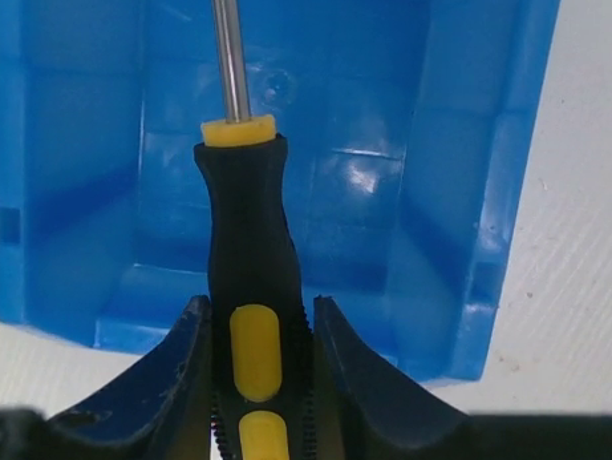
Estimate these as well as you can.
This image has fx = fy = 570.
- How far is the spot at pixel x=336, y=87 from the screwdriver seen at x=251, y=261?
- 0.151 metres
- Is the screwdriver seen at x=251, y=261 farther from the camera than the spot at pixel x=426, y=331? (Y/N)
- N
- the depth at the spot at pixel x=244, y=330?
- 0.133 metres
